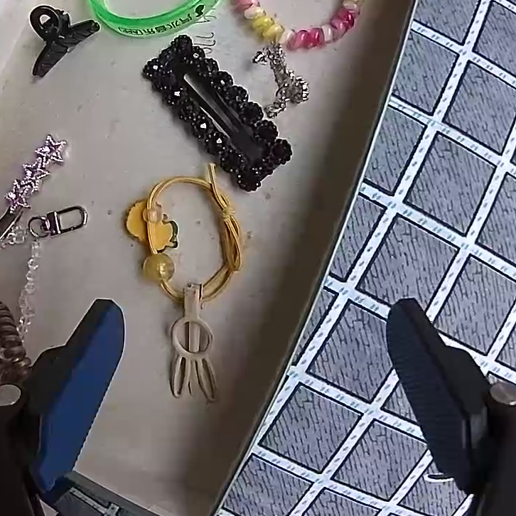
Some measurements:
gripper aperture needed for the black beaded barrette at (231, 128)? Tell me briefly.
2.8 cm, roughly.
Any idea how far the dark patterned clip at (53, 25) is from the black beaded barrette at (231, 128)? Answer in a sentence.
They're about 10.7 cm apart.
distance from camera to the black beaded barrette at (231, 128)? Tell me briefly.
Estimated at 17.8 cm.
